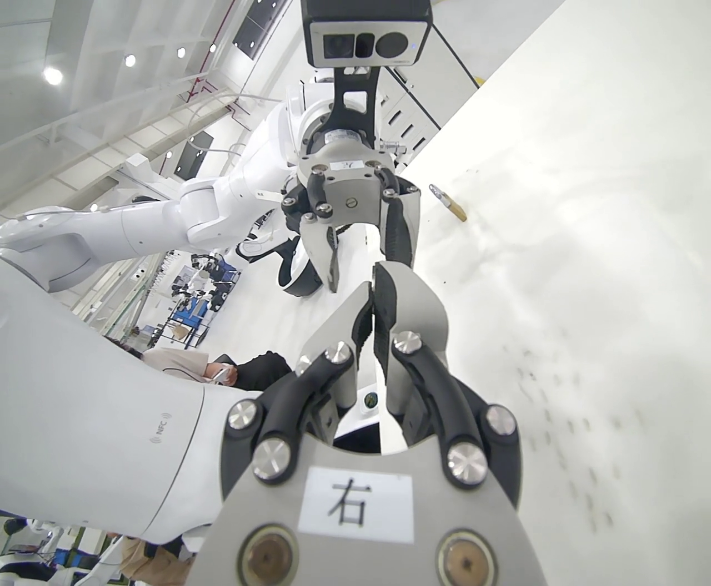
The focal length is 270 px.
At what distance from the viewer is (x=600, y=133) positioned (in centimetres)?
25.1

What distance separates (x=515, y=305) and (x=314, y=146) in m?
0.232

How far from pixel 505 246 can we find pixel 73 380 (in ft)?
1.752

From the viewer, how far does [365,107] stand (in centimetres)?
21.1

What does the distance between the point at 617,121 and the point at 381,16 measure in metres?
0.272

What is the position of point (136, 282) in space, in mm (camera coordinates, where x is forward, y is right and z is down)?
(4407, -3824, -8)

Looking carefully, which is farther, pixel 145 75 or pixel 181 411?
pixel 145 75

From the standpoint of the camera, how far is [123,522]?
293 mm

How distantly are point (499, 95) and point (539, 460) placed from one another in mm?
521

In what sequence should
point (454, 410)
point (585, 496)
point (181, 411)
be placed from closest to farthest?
point (454, 410) → point (585, 496) → point (181, 411)

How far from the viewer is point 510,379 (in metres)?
0.218

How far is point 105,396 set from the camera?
12.32 inches

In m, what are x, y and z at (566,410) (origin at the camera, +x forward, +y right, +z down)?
(0.178, 0.145, 0.089)

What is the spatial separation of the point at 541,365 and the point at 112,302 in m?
5.772

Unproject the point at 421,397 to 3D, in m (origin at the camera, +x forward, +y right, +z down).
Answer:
(0.077, 0.019, 0.033)

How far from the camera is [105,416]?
0.305m

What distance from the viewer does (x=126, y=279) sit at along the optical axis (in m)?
4.322

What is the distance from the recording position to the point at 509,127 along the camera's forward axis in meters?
0.374

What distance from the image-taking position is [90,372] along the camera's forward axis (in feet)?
1.025

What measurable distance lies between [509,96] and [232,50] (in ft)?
20.858

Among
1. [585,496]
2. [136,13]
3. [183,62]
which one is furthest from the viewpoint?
[183,62]

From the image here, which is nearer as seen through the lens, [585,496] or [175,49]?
[585,496]
